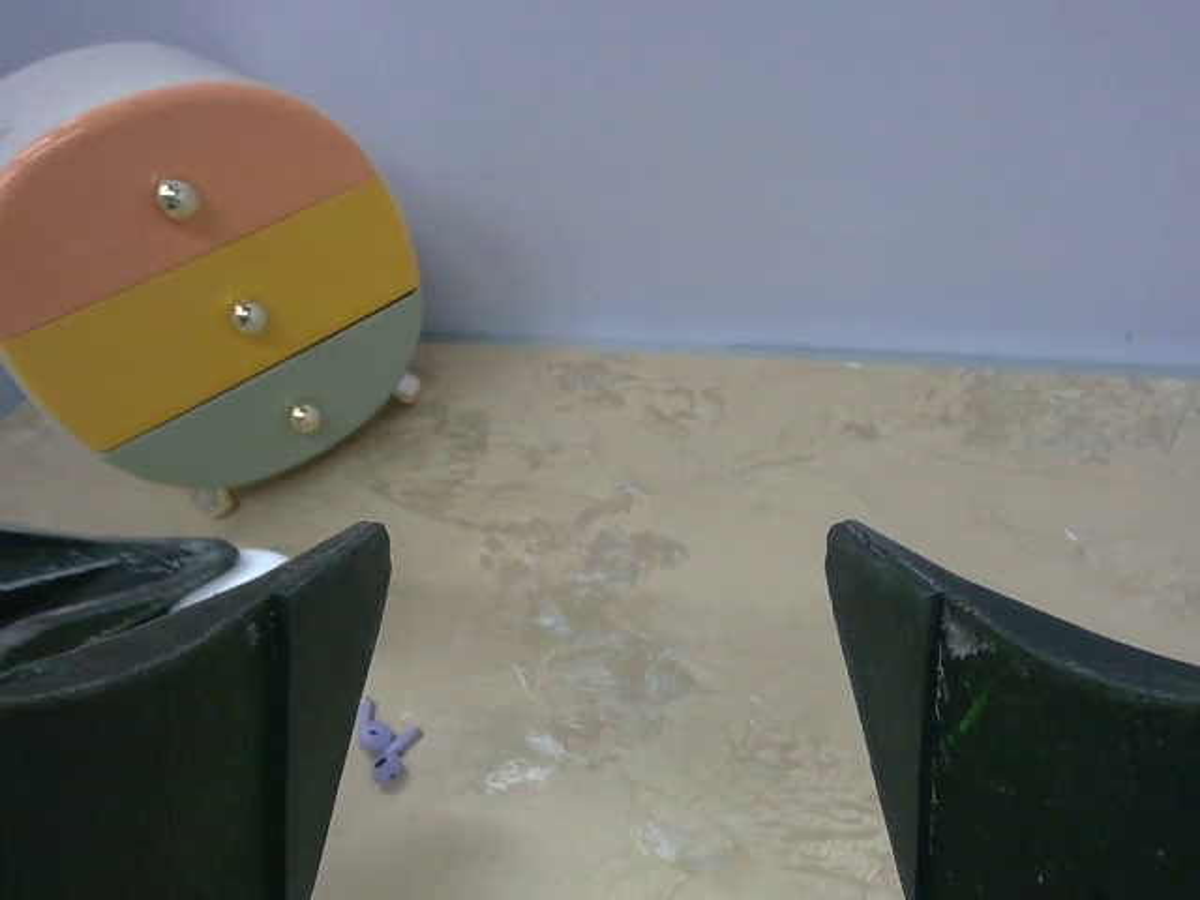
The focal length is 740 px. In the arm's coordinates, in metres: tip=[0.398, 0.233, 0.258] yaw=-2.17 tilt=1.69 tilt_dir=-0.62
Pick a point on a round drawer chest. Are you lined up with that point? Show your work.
Round drawer chest: at (210, 300)
Where the gripper would land if lowered straight down: (691, 893)
Gap right in the picture ≈ -0.240 m
Gap up in the picture ≈ 0.265 m
Picture right, in the arm's axes = (cos(yaw), sin(yaw)) = (cos(-2.17), sin(-2.17)) = (-0.564, -0.826)
Picture up, in the arm's axes = (-sin(yaw), cos(yaw)) = (0.826, -0.564)
Move = gap right × picture right + gap up × picture up = -0.240 × (-0.564, -0.826) + 0.265 × (0.826, -0.564) = (0.354, 0.049) m
Goal = tip + move = (0.398, 0.233) + (0.354, 0.049) = (0.752, 0.282) m
Length of the move = √(0.354² + 0.049²) = 0.357 m
Lined up (within 0.02 m)? 0.357 ≥ 0.02, so no
